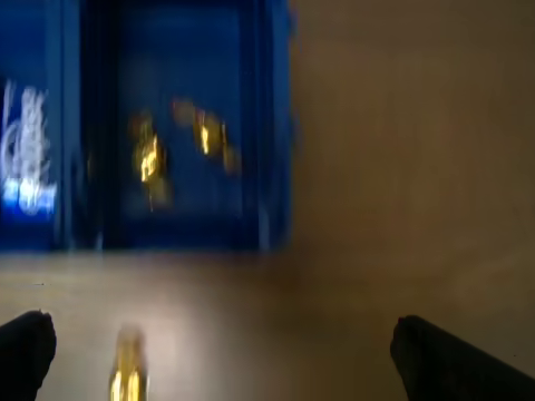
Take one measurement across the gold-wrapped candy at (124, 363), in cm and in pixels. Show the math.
Actual size ≈ 2.0 cm
Endpoints: (113, 363), (145, 365)
Apparent size = √((145 - 113)² + (365 - 363)²) = 32 px
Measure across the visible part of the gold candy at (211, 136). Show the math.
Actual size ≈ 6.0 cm
Endpoints: (182, 100), (239, 170)
Apparent size = √((239 - 182)² + (170 - 100)²) = 90 px
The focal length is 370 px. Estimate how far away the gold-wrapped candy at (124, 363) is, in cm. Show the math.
Depth = focal length × actual size / apparent size = 370 × 2.0 / 32 = 23.1 cm
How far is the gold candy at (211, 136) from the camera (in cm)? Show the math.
Depth = focal length × actual size / apparent size = 370 × 6.0 / 90 = 24.7 cm
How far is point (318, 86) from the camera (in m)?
0.258
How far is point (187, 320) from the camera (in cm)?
24.0
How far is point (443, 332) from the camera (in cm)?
8.3
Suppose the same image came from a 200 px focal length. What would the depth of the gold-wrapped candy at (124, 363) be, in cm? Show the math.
Depth = focal length × actual size / apparent size = 200 × 2.0 / 32 = 12.5 cm
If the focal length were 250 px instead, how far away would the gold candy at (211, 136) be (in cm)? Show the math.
Depth = focal length × actual size / apparent size = 250 × 6.0 / 90 = 16.7 cm
